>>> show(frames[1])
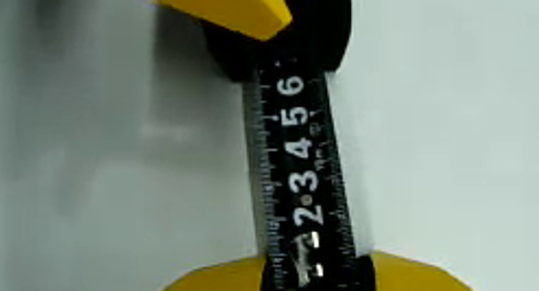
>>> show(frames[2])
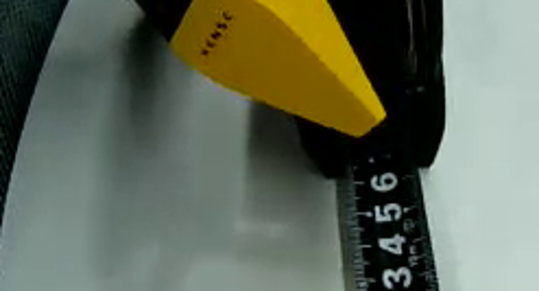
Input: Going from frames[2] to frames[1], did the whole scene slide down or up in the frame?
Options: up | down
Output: up
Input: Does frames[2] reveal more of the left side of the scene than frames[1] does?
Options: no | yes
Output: yes
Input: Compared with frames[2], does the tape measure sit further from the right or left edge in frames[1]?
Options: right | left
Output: right
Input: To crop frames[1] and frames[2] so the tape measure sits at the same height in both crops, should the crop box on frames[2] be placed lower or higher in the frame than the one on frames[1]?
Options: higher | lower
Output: lower
